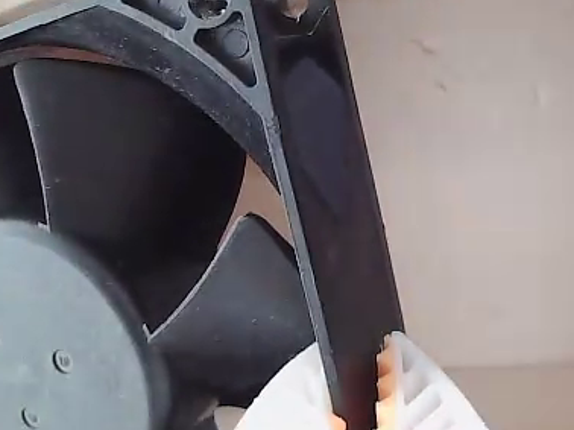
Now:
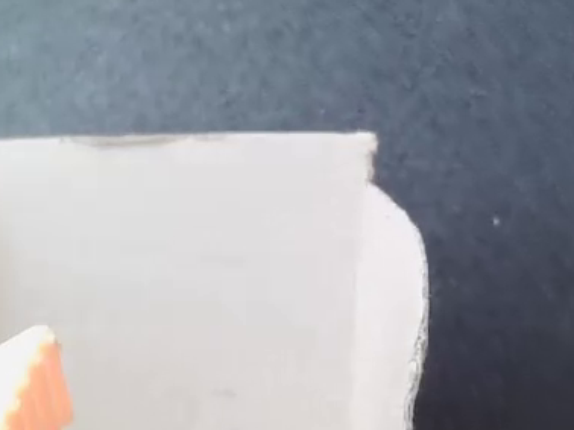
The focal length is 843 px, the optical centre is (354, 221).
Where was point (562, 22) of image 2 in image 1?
out of view
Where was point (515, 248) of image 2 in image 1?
out of view
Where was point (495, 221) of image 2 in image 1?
out of view
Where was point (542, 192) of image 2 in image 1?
out of view
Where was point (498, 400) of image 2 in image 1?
out of view
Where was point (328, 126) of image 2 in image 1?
out of view
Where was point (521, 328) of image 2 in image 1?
out of view
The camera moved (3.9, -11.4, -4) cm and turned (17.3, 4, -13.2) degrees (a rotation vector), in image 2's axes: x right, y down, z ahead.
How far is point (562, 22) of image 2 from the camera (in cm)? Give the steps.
In image 1: out of view, so can't triangulate
Depth ≈ 32.8 cm
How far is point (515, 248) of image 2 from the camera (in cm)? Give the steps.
In image 1: out of view, so can't triangulate
Depth ≈ 30.9 cm
